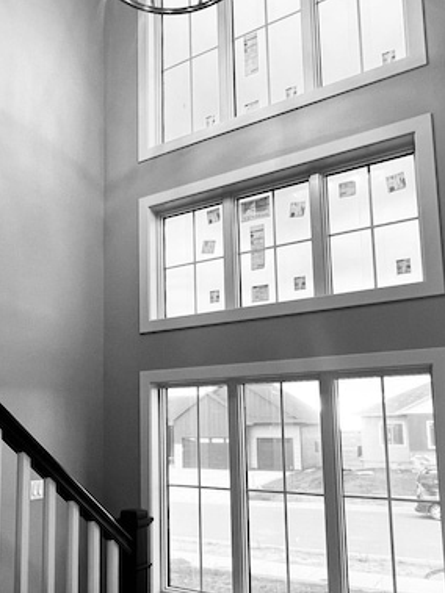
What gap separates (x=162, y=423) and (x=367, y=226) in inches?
75.1

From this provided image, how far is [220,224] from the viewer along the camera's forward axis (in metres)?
4.19

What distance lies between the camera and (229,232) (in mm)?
4078

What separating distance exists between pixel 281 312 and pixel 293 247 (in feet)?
1.59

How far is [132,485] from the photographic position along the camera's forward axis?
152 inches

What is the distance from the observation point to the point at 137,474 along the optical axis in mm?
3864

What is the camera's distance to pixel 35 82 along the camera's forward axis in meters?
3.97

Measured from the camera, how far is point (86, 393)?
3984 mm

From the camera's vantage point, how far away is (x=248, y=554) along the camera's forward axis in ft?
11.6

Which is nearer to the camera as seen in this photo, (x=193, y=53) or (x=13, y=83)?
(x=13, y=83)

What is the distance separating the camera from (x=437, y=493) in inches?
124

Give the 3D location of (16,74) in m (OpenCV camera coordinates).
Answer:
(-1.41, -1.48, 3.80)

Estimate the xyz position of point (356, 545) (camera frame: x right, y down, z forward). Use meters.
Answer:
(0.77, 1.48, 3.30)

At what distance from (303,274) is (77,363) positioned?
1683 mm

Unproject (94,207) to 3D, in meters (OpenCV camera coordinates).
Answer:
(-1.03, -0.68, 4.41)

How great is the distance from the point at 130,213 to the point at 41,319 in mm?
1190

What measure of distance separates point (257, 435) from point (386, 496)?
856 millimetres

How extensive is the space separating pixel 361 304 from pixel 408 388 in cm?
55

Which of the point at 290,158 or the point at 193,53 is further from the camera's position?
the point at 193,53

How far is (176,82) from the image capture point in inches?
184
